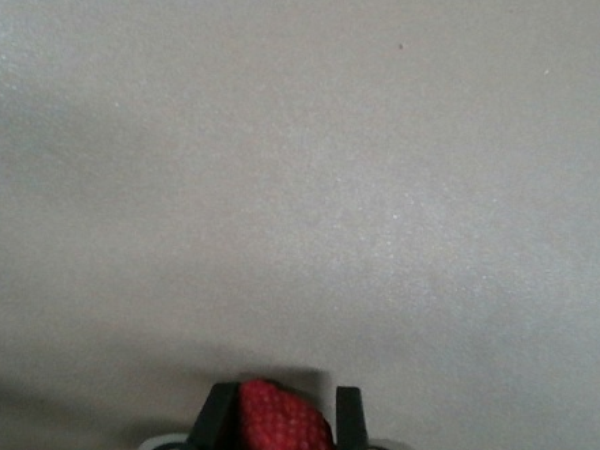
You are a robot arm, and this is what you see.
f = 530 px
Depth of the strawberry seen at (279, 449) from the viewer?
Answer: Approximately 13.4 cm
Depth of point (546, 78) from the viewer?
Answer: Approximately 17.0 cm
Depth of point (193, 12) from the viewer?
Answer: Approximately 14.4 cm
